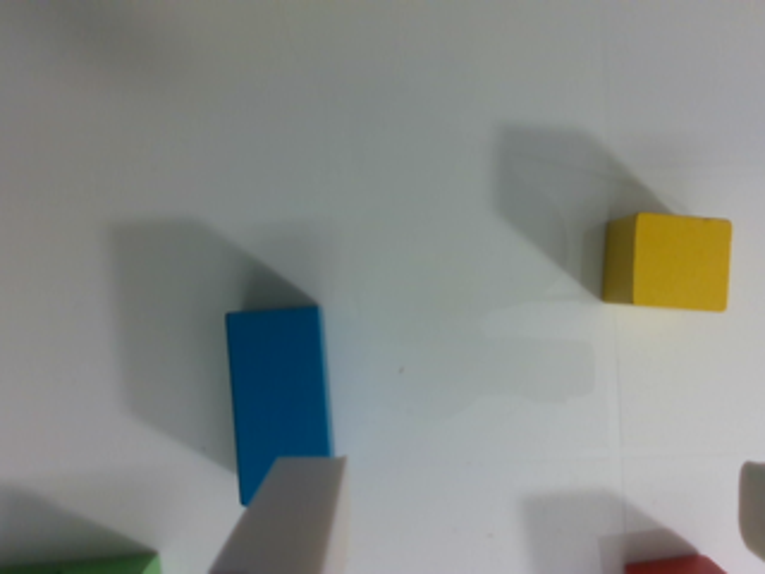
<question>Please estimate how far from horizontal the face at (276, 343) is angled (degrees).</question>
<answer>1 deg.</answer>
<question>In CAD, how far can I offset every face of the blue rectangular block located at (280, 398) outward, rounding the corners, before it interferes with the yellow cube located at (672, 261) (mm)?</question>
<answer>92 millimeters.</answer>
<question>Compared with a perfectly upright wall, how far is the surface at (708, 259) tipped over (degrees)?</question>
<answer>90 deg.</answer>
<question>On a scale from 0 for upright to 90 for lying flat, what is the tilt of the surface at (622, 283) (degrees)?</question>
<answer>2 deg.</answer>
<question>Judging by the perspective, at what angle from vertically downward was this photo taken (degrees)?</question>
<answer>1 deg.</answer>
